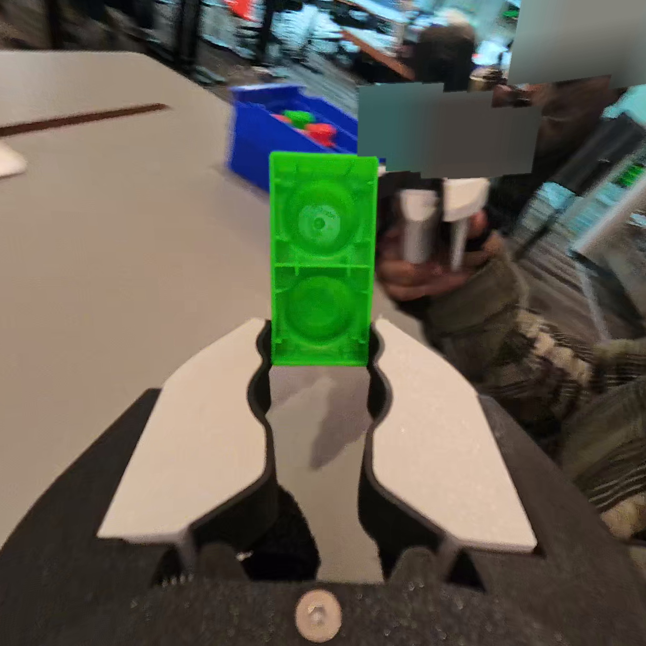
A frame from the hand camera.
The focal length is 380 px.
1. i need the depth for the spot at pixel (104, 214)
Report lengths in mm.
Somewhere near 402 millimetres.
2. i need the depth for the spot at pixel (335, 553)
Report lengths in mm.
Somewhere near 253 millimetres.
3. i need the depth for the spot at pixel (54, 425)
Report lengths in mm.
Somewhere near 240 millimetres.
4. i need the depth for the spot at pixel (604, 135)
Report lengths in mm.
Somewhere near 1605 millimetres.
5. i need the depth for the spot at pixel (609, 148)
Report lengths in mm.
Somewhere near 1626 millimetres.
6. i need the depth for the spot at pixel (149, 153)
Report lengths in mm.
Somewhere near 527 millimetres.
